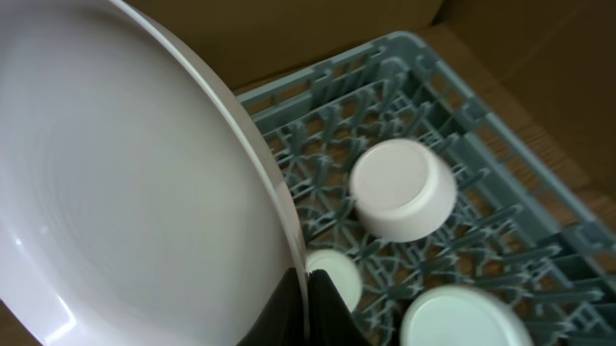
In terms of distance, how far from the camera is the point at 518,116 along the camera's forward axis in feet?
1.635

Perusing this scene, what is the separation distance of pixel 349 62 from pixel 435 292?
28.8 cm

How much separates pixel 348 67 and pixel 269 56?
0.406ft

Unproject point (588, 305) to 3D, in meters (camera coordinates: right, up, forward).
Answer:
(0.330, -0.156, 0.361)

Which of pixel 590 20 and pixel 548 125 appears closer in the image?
pixel 590 20

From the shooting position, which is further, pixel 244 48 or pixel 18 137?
pixel 244 48

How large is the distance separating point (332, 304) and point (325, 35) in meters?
0.475

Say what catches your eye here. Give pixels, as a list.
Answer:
- small white cup [331, 274]

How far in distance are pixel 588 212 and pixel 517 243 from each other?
0.292 ft

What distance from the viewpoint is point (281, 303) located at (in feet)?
0.231

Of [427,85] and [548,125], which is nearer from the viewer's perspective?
[427,85]

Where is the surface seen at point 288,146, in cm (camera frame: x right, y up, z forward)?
(-2.2, 3.3, 41.4)

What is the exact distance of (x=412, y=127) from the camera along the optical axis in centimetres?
42.3

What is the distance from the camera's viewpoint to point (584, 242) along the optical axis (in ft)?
1.094

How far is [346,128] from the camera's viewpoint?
0.440 metres

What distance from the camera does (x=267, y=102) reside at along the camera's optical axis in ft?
1.275

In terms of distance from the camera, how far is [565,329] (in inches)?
13.81

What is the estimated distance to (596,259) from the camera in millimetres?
335
